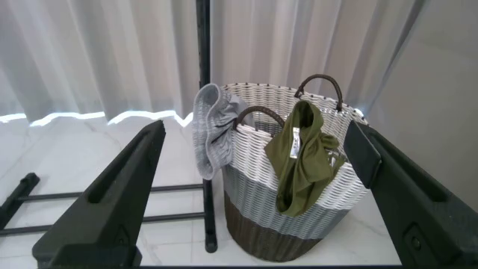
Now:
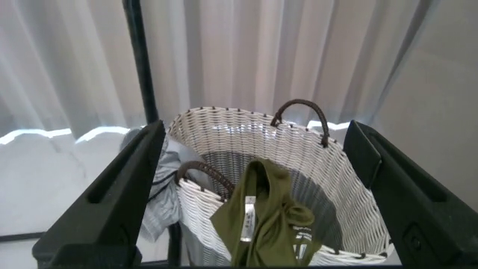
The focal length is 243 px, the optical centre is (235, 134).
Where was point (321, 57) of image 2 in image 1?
[328, 50]
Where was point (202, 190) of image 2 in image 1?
[256, 130]
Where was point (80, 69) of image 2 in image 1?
[115, 57]
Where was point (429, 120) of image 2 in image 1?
[422, 101]
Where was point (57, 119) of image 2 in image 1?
[90, 103]
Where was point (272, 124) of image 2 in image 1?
[295, 95]
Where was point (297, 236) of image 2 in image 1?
[329, 153]
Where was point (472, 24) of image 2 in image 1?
[457, 19]
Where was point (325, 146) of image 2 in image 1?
[339, 110]
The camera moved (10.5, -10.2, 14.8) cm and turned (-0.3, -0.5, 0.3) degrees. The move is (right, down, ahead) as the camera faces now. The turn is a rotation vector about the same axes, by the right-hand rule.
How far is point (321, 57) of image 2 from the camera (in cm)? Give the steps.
In image 1: (328, 50)
Lens distortion: small
Corrected for the turn = (328, 50) rotated by (0.3, 0.5, -0.3) degrees = (330, 48)
Shift in x = 330 - 321 = 9 px, too small to triangulate
Depth ~ 121.7 cm
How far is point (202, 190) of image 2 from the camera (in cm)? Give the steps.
In image 1: (256, 130)
Lens distortion: small
Corrected for the turn = (256, 130) rotated by (0.3, 0.5, -0.3) degrees = (258, 129)
Shift in y = 129 - 190 = -61 px
Pixels from centre = 129 - 134 = -5 px
Depth = (focal length * move down - pixels from centre * move ahead) / shift = (243 * (-10.2) - (-5) * 14.8) / (-61) = (-2478.6 - (-74)) / (-61) = -2404.6 / (-61) = 39.4 cm
